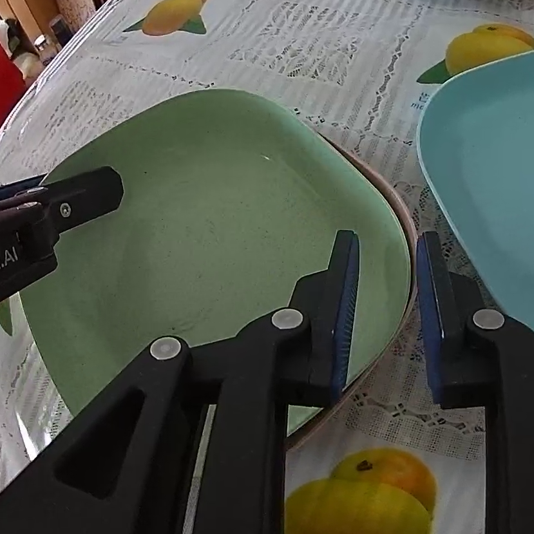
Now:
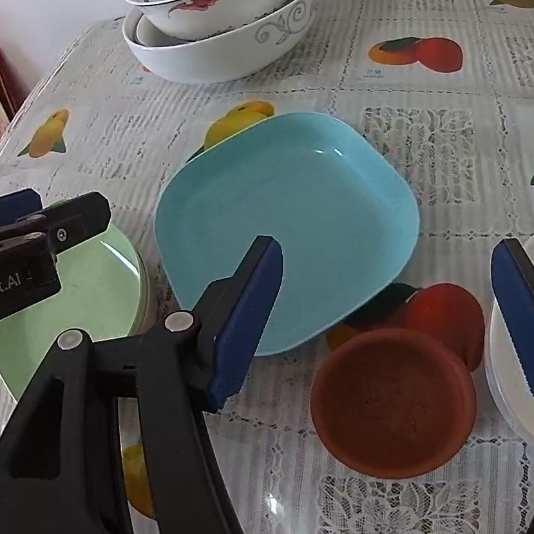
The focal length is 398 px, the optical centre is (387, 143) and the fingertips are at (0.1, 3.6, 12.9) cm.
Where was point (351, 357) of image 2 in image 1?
out of view
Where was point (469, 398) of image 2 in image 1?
out of view
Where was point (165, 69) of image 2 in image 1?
out of view
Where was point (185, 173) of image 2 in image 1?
[451, 89]
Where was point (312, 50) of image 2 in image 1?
out of view
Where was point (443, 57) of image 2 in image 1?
out of view
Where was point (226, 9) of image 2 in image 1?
out of view
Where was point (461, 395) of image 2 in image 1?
out of view
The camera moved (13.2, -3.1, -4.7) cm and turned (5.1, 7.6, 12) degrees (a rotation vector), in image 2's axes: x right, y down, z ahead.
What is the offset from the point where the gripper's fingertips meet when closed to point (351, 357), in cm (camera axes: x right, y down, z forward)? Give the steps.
Match in image 1: out of view, so can't triangulate
Depth by eye ~ 16.0 cm
Right of the camera ~ -1.6 cm
Down from the camera ~ 9.6 cm
From the fingertips = (right, down, depth) - fingertips = (-1.6, 9.6, 16.0) - (0.1, 3.6, 12.9) = (-1.7, 6.0, 3.1) cm
Would the fingertips close on that exact spot? no
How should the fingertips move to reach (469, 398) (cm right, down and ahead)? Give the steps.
Match in image 1: out of view, so can't triangulate
Depth by eye ~ 14.3 cm
Right of the camera ~ 3.5 cm
Down from the camera ~ 11.0 cm
From the fingertips = (right, down, depth) - fingertips = (3.5, 11.0, 14.3) - (0.1, 3.6, 12.9) = (3.4, 7.4, 1.4) cm
Would the fingertips close on that exact spot? no
